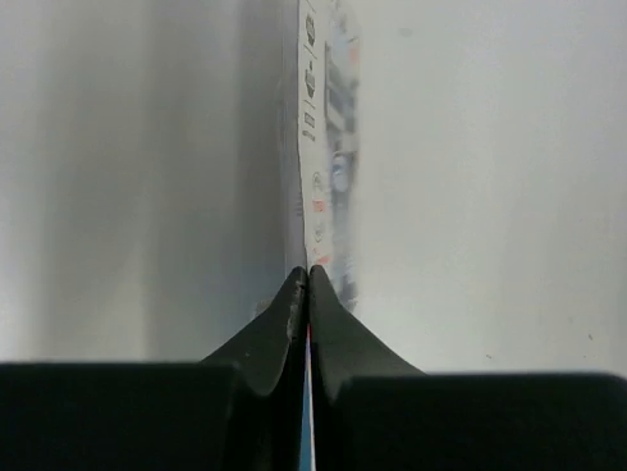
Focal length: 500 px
more remote of the point at (19, 453) and the point at (557, 206): the point at (557, 206)
which farther the point at (499, 56) or the point at (174, 470): the point at (499, 56)
depth of the point at (483, 278): 31 cm
